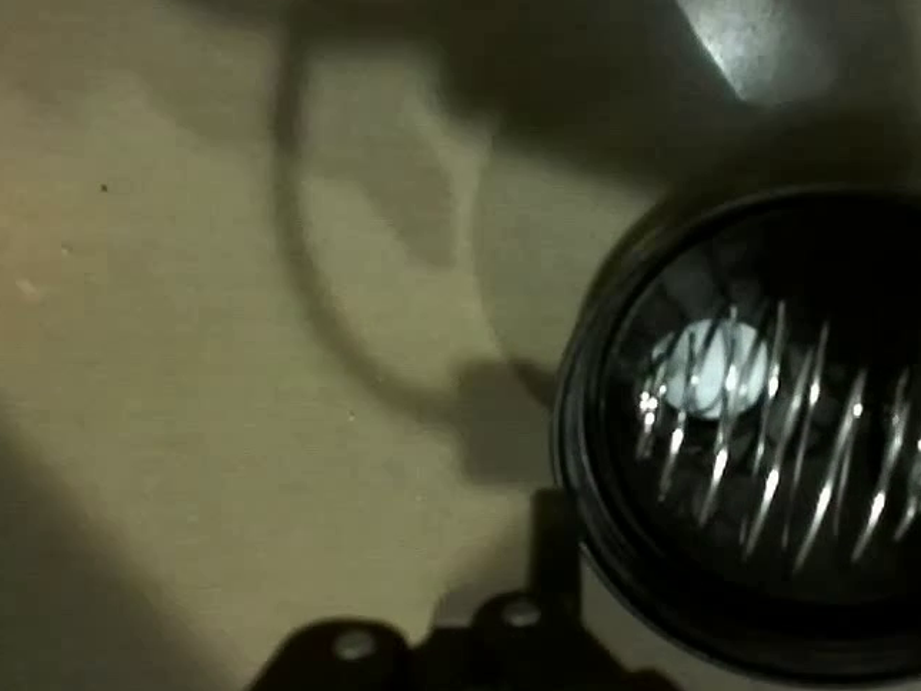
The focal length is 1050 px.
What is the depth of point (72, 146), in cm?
24.0
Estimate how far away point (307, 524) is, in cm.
27.3
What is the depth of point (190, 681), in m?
0.308
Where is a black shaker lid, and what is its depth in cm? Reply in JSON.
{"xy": [837, 651], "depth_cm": 19.9}
